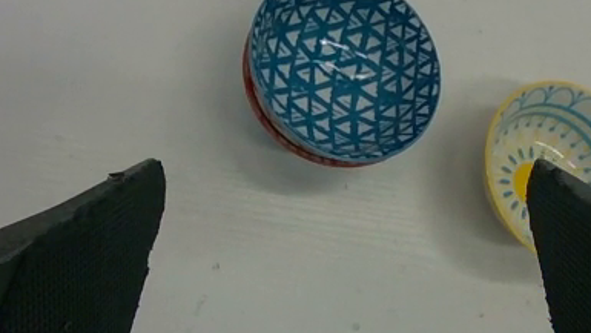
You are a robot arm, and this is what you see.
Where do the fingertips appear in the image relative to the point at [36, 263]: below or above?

Above.

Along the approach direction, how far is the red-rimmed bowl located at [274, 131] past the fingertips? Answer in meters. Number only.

0.127

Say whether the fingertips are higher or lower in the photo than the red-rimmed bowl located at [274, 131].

Lower.

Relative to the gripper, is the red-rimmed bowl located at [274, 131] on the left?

Yes.

